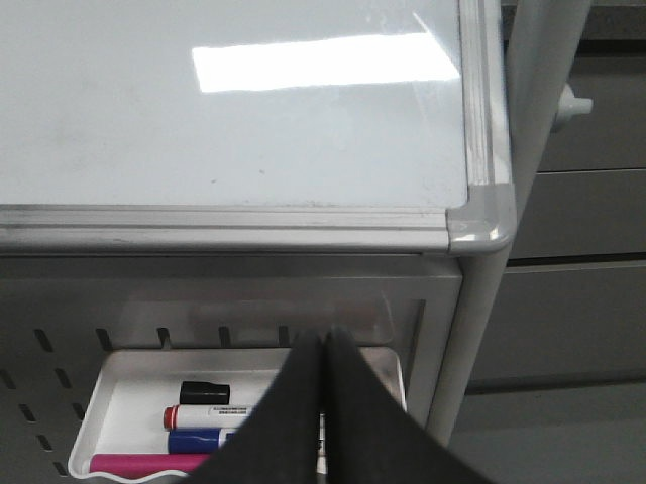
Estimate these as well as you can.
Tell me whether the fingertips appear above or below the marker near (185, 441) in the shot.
above

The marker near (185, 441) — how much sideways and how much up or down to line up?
left by 3.4 inches; down by 6.3 inches

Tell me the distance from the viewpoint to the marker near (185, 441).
about 12.2 inches

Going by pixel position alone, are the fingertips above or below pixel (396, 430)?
above

